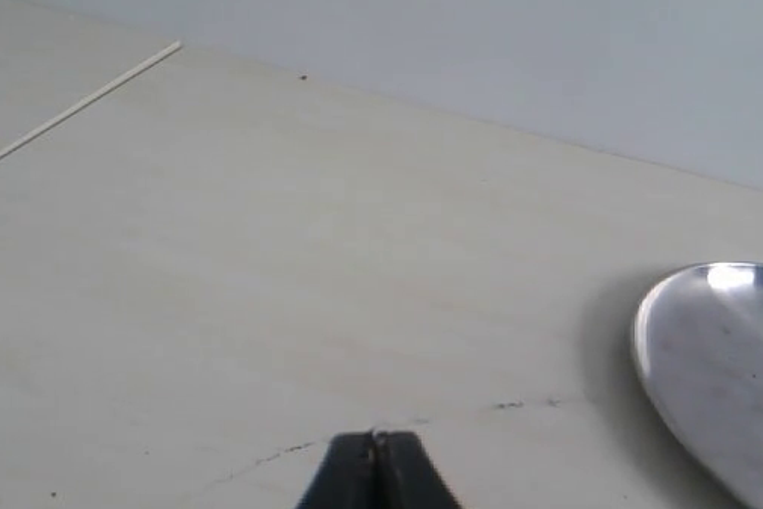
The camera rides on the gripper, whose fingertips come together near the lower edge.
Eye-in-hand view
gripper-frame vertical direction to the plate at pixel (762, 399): Down.
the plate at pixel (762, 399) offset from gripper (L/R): 21.7cm right.
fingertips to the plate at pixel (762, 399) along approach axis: 26.5cm.
